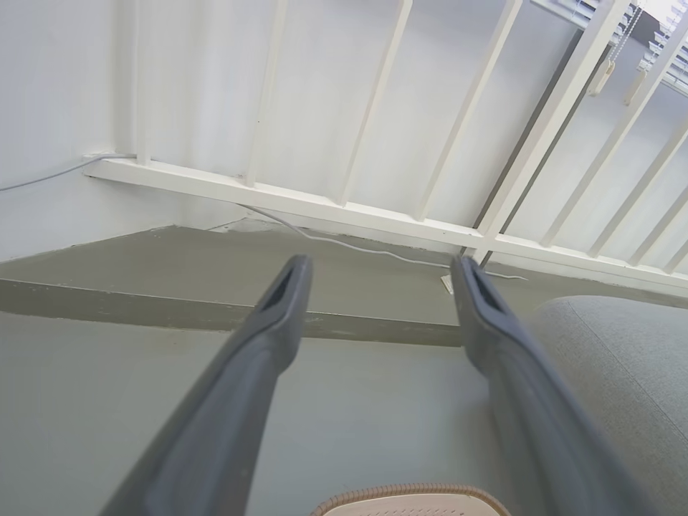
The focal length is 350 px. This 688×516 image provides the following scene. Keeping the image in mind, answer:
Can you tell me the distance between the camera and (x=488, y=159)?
1.005 meters

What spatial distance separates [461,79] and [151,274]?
845 millimetres

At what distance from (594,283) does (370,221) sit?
37.06 inches

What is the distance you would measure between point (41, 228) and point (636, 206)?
4.374 ft

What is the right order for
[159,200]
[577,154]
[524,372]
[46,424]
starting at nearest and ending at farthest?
[524,372] → [46,424] → [159,200] → [577,154]

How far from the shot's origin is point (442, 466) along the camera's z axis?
1.983 feet

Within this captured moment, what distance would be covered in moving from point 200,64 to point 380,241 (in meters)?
0.633

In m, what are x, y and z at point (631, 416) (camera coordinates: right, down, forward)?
(0.371, 0.206, 0.420)

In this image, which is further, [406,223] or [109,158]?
[406,223]

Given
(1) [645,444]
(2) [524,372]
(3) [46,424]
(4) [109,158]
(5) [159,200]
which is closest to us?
(2) [524,372]

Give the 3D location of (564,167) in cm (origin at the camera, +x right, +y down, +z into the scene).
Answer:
(65.3, -26.9, 97.8)

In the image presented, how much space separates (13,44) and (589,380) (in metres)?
0.916

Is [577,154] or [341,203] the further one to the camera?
[577,154]

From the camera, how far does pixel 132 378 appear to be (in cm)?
59.1

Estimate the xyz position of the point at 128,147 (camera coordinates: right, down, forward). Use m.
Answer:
(-0.385, -0.199, 0.635)

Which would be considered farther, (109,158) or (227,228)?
(227,228)

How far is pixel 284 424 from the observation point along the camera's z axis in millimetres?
597

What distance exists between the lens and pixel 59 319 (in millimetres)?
635

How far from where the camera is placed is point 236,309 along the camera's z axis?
68.8cm

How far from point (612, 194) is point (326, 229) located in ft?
2.730

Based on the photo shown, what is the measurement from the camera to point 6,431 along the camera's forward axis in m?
0.477

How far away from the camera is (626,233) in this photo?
3.197 feet

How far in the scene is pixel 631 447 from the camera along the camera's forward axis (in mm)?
407
